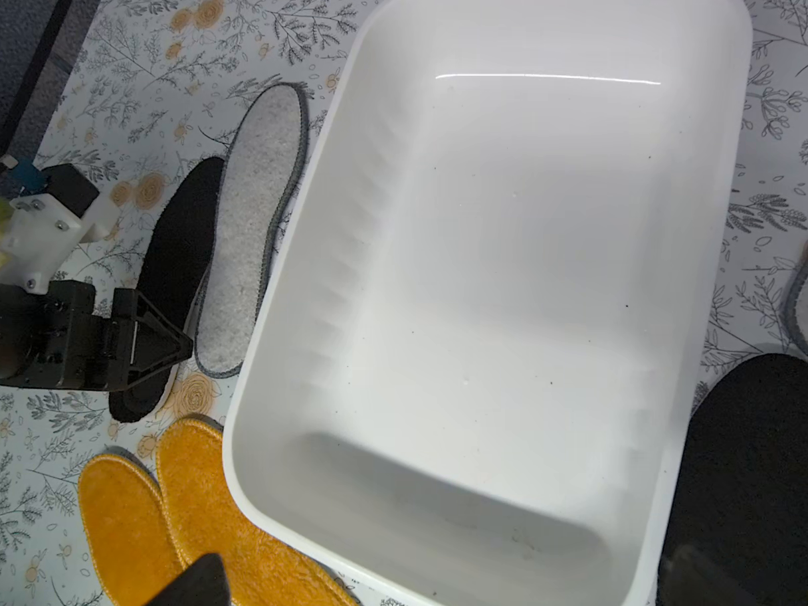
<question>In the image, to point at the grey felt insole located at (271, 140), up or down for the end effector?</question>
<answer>Needs to go up.</answer>
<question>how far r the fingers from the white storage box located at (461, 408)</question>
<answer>Approximately 20.8 cm.</answer>
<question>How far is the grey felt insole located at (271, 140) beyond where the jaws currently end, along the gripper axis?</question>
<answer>Something like 38.4 cm.</answer>
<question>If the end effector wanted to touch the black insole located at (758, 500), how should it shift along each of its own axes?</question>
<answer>Move the gripper 17.0 cm right, 10.1 cm down and 11.5 cm forward.</answer>
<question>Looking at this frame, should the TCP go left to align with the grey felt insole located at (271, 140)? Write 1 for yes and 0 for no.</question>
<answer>1</answer>
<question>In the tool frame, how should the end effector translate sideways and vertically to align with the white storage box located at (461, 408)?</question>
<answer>It's 1.2 cm right and 9.6 cm down.</answer>
